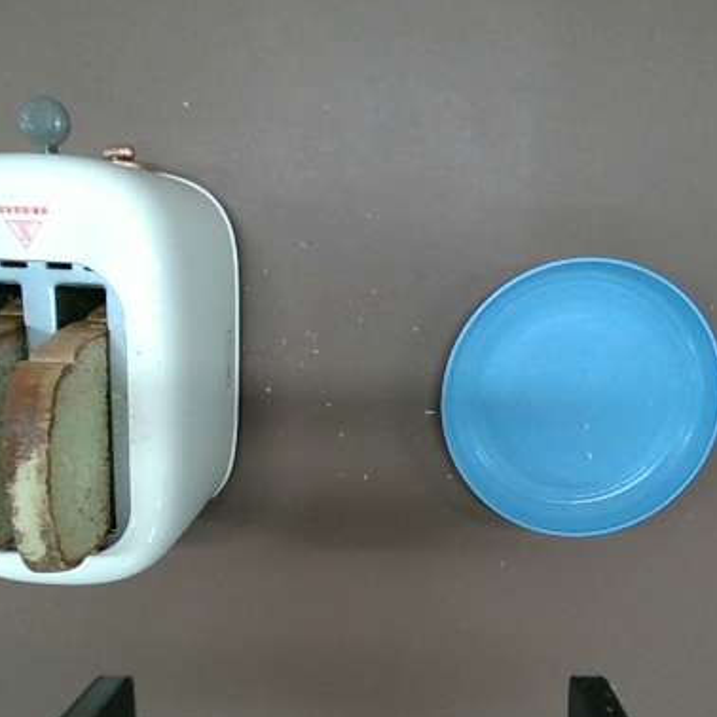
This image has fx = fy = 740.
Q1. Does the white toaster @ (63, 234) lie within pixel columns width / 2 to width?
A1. no

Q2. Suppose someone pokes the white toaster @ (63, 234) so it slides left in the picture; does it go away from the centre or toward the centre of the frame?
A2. away from the centre

